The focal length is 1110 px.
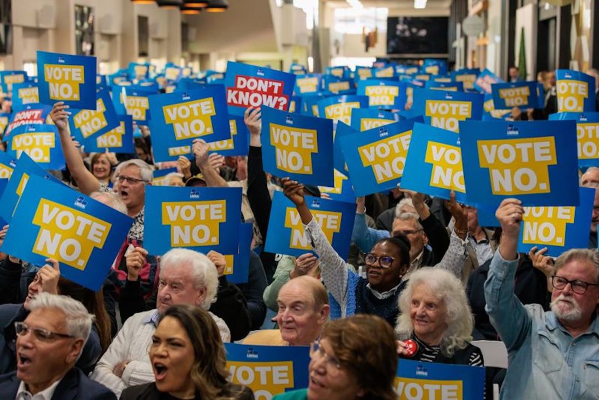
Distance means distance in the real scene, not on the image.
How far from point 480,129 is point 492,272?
106cm

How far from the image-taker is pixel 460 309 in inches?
191

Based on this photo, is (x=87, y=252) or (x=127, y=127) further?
(x=127, y=127)

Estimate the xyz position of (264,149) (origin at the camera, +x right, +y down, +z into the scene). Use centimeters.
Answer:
(-23, -33, 723)

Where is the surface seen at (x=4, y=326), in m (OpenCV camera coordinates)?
(-1.31, 0.57, 4.97)

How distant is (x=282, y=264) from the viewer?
6.82 metres

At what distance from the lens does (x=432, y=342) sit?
4.82 m

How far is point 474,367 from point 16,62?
2354cm

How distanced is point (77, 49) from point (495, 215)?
87.0 feet

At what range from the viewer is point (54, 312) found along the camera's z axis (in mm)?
4285

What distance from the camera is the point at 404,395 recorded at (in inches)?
175

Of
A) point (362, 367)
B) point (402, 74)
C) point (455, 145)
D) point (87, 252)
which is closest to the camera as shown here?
point (362, 367)

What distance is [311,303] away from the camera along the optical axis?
4.96 meters

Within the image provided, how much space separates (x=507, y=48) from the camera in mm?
33281

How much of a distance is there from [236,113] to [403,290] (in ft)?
14.6

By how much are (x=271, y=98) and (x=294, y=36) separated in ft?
131

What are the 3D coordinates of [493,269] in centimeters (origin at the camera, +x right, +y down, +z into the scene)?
(79, 28, 452)

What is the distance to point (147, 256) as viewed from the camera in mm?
6500

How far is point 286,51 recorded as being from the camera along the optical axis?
47.8 m

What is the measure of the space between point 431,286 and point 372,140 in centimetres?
281

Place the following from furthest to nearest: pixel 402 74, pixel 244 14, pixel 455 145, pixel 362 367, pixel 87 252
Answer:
pixel 244 14
pixel 402 74
pixel 455 145
pixel 87 252
pixel 362 367

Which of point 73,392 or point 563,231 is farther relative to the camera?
point 563,231

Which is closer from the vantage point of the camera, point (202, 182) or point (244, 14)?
point (202, 182)
